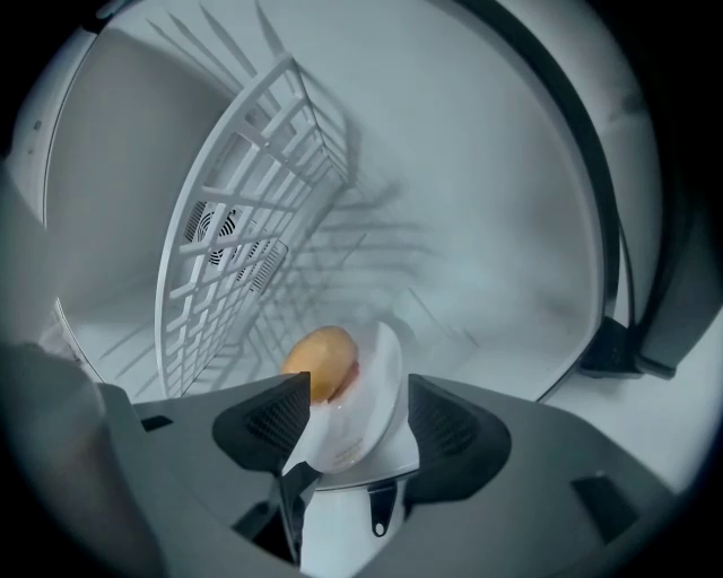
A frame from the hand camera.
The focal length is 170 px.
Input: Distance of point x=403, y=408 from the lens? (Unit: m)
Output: 0.103 meters
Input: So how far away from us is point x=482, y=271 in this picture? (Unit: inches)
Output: 4.0 inches
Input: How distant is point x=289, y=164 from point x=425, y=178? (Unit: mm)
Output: 96 millimeters
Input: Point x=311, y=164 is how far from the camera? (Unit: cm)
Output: 13.0 centimeters
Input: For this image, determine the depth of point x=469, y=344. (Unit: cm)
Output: 9.5 centimeters
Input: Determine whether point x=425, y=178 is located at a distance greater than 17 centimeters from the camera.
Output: no
